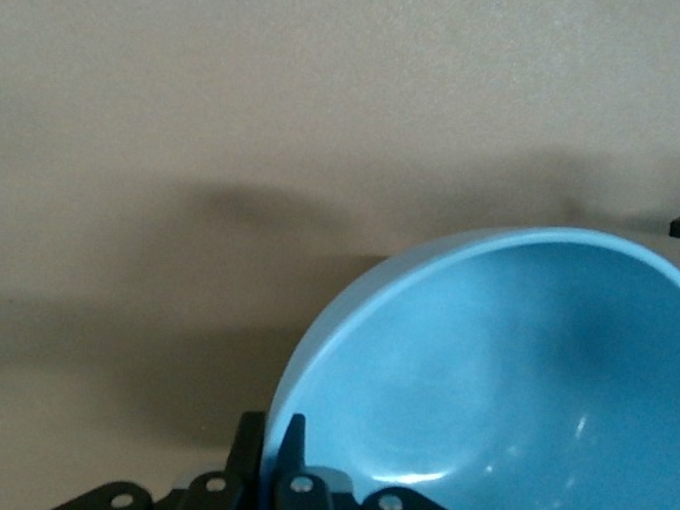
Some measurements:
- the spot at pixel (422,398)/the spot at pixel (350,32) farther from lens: spot at pixel (350,32)
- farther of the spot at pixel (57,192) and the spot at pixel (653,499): spot at pixel (57,192)
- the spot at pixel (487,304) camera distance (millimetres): 182
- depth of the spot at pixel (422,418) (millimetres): 192
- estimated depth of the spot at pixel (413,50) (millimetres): 233
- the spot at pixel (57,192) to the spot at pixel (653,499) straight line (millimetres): 237
